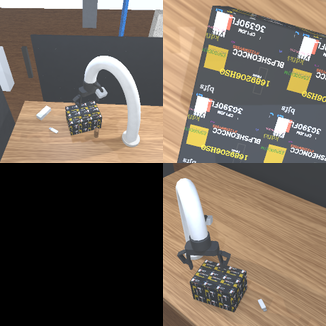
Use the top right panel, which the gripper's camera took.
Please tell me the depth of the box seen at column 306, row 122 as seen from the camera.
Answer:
18.3 cm
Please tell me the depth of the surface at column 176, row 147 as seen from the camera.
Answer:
29.8 cm
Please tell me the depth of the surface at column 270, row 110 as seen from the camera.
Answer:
18.2 cm
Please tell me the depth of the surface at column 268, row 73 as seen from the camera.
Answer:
17.6 cm
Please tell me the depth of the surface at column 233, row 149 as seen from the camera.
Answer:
18.9 cm
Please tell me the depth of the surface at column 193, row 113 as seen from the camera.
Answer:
18.4 cm
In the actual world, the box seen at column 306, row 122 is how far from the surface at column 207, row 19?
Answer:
13.6 cm
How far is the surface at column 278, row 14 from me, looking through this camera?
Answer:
26.4 cm
